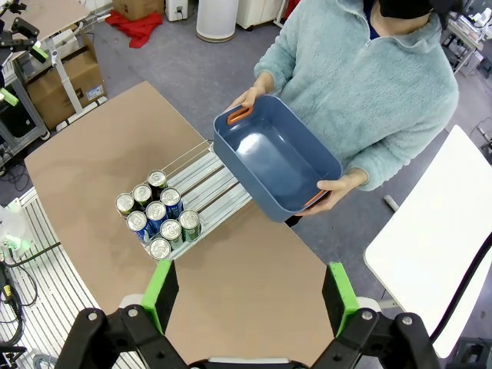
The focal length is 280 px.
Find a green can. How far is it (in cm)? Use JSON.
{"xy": [190, 223], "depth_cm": 66.7}
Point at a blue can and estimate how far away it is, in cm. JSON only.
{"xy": [156, 213], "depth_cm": 66.3}
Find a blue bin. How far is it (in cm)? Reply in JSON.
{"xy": [277, 159], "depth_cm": 70.3}
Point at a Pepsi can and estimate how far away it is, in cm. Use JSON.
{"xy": [137, 222], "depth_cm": 64.4}
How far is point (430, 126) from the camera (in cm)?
53.7
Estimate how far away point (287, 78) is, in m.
0.777
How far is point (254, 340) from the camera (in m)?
0.693
